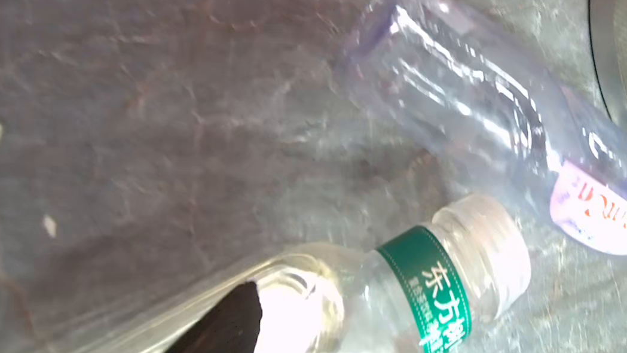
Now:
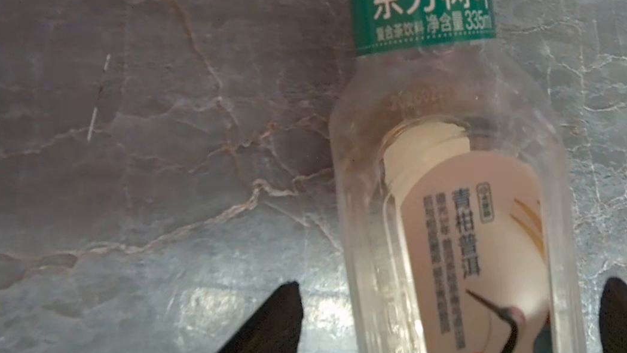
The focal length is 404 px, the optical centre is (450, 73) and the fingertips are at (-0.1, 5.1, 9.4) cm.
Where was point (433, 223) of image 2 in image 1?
out of view
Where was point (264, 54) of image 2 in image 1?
[122, 319]
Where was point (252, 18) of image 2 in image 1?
[110, 282]
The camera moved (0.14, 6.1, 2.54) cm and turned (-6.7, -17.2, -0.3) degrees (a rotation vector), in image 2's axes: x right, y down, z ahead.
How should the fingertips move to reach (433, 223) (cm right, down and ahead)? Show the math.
Same point in image 1: out of view, so can't triangulate
Depth by eye ≈ 8.5 cm
Right of the camera ≈ -0.4 cm
Down from the camera ≈ 2.9 cm
From the fingertips = (right, down, depth) − fingertips = (-0.4, 2.9, 8.5) − (-0.1, 5.1, 9.4) = (-0.3, -2.2, -0.9) cm
If I closed now, would that point be between the fingertips? no
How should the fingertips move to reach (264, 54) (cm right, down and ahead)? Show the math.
Same point in image 1: (122, 319)
Lens distortion: small, but non-square pixels can throw off triangulation
Depth by eye ≈ 13.3 cm
Right of the camera = (x − centre x) × depth / focal length = (264 − 450) × 13.3 / 404 = -6.1 cm
Down from the camera = (y − centre y) × depth / focal length = (54 − 73) × 13.3 / 404 = -0.6 cm
From the fingertips = (right, down, depth) − fingertips = (-6.1, -0.6, 13.3) − (-0.1, 5.1, 9.4) = (-6.0, -5.7, 3.9) cm
If I closed now, would that point be between the fingertips? no
